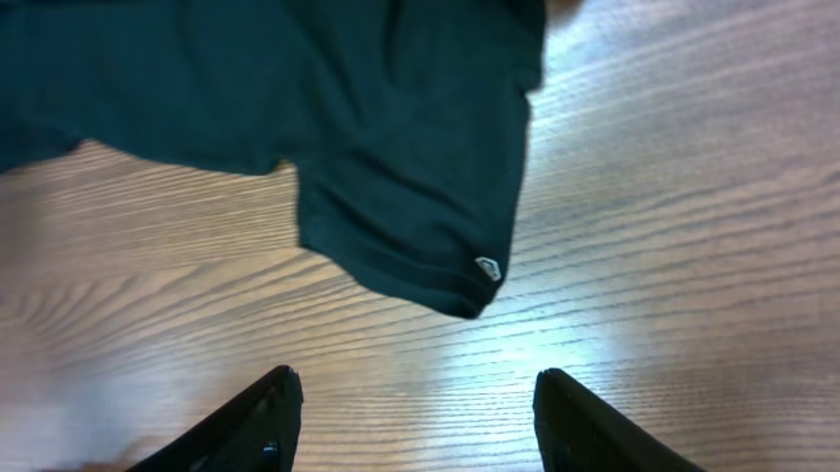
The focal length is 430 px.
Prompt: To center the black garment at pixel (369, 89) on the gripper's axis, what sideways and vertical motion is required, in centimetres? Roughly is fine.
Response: Left by 3 cm, then up by 4 cm.

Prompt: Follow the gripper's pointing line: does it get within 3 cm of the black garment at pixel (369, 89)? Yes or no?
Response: No.

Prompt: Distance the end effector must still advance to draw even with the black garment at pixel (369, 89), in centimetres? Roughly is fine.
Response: 20 cm.

